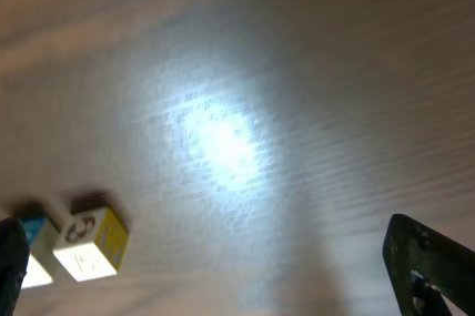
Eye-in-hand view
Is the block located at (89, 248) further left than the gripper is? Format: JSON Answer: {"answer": true}
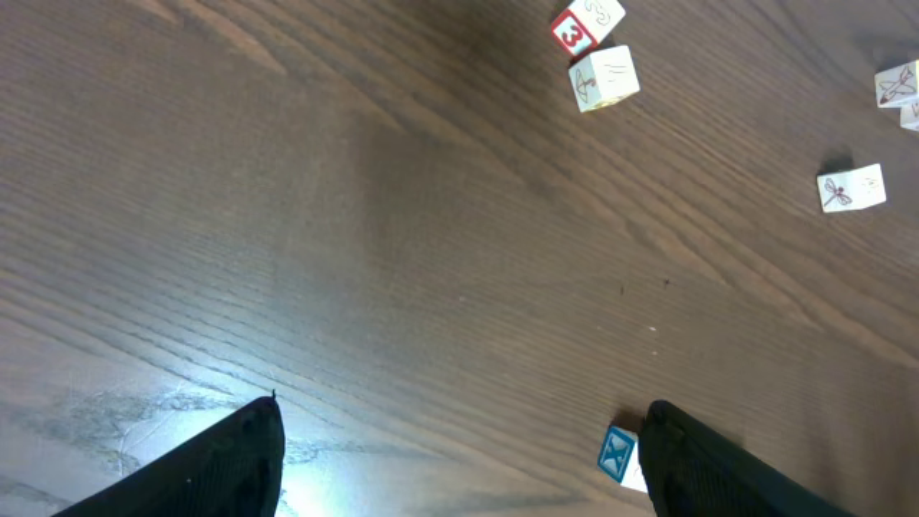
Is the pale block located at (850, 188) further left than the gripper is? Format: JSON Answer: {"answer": false}
